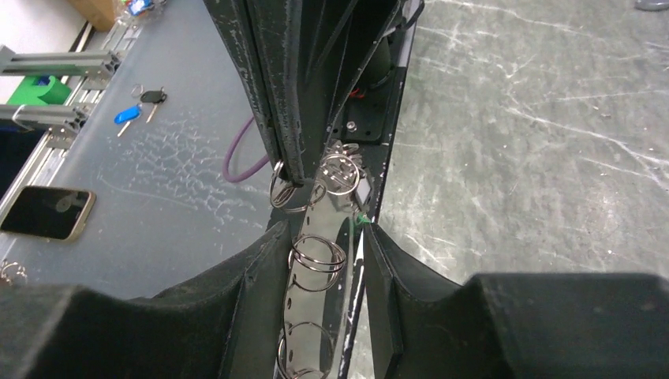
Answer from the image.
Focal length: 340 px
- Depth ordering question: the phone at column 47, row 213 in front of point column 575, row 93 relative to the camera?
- No
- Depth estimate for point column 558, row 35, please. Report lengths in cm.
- 39.7 centimeters
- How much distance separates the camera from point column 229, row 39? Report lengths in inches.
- 3.9 inches
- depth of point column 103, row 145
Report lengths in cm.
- 51.5 centimeters
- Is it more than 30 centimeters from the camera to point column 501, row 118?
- Yes
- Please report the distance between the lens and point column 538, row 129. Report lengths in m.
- 0.355 meters
